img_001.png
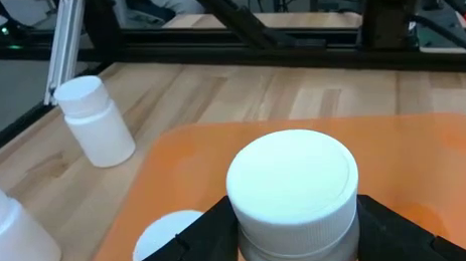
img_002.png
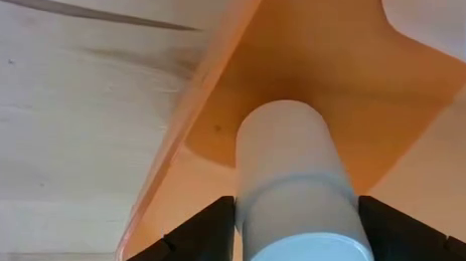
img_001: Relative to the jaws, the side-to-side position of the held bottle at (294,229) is 0.4cm to the left.
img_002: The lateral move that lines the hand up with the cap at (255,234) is 1.5cm to the left.
